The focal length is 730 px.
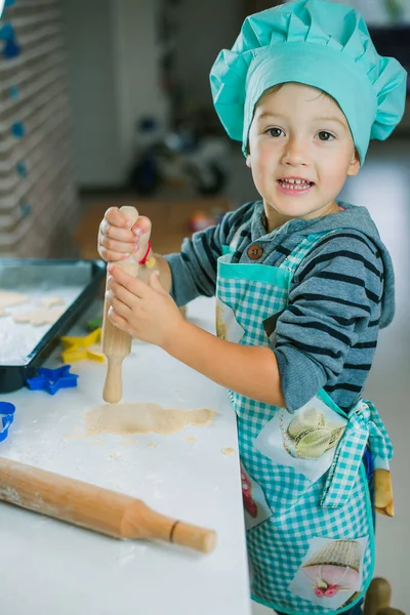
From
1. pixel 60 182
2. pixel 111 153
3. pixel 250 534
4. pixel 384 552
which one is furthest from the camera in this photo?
pixel 111 153

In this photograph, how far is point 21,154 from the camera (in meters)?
1.97

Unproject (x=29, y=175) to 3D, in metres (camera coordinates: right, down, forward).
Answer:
(-0.50, -0.37, 2.07)

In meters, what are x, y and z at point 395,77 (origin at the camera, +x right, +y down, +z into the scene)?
(0.22, -0.26, 0.83)

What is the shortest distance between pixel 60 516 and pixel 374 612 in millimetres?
683

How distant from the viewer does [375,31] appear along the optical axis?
6.27 m

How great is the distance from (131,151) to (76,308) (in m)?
3.52

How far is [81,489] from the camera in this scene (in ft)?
2.02

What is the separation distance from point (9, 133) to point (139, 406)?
1.24 meters

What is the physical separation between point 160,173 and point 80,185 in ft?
1.66

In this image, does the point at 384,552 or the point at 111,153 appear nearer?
the point at 384,552

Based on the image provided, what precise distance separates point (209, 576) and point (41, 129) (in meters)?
1.94

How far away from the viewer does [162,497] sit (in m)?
0.65

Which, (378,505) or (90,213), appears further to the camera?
(90,213)

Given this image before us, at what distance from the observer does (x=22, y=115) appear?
6.56 ft

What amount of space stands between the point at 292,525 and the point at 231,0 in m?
6.04

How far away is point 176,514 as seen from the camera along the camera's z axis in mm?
625

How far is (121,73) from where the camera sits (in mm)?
4199

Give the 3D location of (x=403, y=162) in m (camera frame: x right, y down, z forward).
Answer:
(1.40, -1.03, 5.18)

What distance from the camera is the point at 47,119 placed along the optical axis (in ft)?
7.77

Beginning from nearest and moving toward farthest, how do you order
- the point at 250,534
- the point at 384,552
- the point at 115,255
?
the point at 115,255
the point at 250,534
the point at 384,552

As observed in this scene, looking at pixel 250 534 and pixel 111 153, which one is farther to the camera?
pixel 111 153

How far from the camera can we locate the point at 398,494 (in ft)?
5.47
